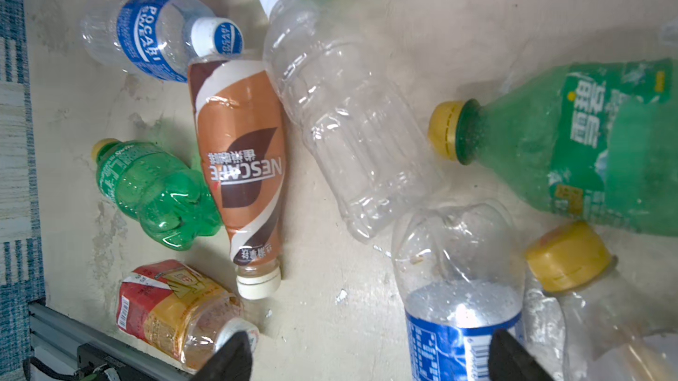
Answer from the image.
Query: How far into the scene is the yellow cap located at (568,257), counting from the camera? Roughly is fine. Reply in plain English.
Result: The picture puts the yellow cap located at (568,257) at a depth of 5 inches.
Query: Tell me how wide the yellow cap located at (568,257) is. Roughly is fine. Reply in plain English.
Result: The yellow cap located at (568,257) has a width of 1 inch.
